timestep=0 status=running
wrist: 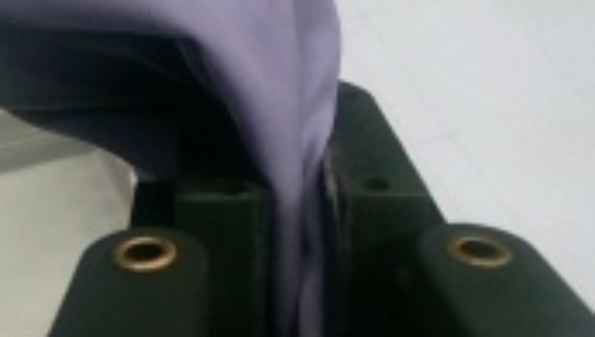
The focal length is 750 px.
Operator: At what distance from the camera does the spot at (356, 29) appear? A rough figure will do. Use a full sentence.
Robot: The camera is separated from the spot at (356, 29) by 49 centimeters.
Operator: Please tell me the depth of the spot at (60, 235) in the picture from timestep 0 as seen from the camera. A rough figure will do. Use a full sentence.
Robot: The distance from the camera to the spot at (60, 235) in the picture from timestep 0 is 34 centimeters.
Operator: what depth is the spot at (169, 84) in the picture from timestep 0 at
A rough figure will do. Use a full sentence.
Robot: The spot at (169, 84) in the picture from timestep 0 is at a depth of 11 centimeters.
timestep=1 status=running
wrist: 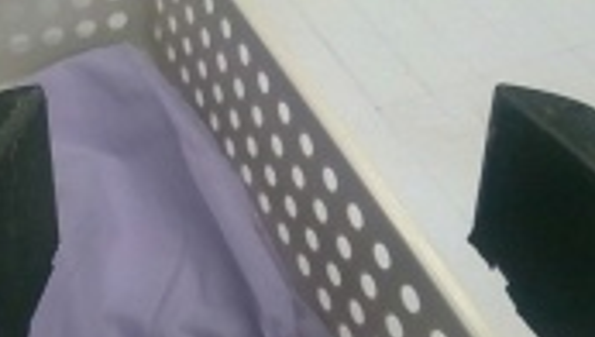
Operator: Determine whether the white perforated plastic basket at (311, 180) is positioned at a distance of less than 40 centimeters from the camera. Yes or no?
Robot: Yes
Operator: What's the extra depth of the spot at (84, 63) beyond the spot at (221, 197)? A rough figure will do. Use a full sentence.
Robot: The depth of the spot at (84, 63) exceeds that of the spot at (221, 197) by 6 centimeters.
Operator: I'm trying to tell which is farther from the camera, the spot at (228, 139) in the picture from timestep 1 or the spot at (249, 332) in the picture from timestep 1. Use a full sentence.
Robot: Of the spot at (228, 139) in the picture from timestep 1 and the spot at (249, 332) in the picture from timestep 1, the camera is farther from the spot at (228, 139) in the picture from timestep 1.
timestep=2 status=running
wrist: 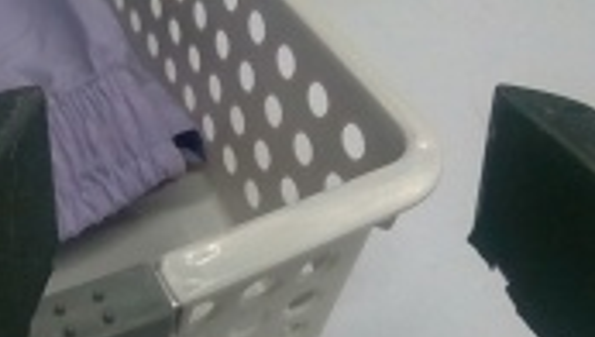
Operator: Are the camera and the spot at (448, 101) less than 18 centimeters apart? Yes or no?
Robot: No
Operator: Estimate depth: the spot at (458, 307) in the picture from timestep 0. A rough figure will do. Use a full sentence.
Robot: Along the camera's viewing axis, the spot at (458, 307) in the picture from timestep 0 is 7 centimeters out.
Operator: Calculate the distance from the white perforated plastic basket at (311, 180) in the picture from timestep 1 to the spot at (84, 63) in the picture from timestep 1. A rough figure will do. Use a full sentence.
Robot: The vector from the white perforated plastic basket at (311, 180) in the picture from timestep 1 to the spot at (84, 63) in the picture from timestep 1 has a length of 12 centimeters.
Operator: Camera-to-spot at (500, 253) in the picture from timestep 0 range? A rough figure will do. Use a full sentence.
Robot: The depth of the spot at (500, 253) in the picture from timestep 0 is 8 centimeters.
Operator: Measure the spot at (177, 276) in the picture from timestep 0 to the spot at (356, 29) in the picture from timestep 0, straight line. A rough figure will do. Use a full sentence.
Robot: The real-world distance between the spot at (177, 276) in the picture from timestep 0 and the spot at (356, 29) in the picture from timestep 0 is approximately 43 centimeters.
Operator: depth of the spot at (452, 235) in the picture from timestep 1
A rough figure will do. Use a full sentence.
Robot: Seen from the camera, the spot at (452, 235) in the picture from timestep 1 lies at a depth of 31 centimeters.
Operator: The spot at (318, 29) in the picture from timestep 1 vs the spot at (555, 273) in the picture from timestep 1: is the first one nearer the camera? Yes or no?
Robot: No
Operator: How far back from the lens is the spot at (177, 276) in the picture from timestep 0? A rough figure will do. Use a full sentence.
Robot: The spot at (177, 276) in the picture from timestep 0 appears at a camera distance of 8 centimeters.
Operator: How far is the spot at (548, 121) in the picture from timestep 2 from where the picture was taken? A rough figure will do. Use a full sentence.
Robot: The camera's distance to the spot at (548, 121) in the picture from timestep 2 comes out to 10 centimeters.
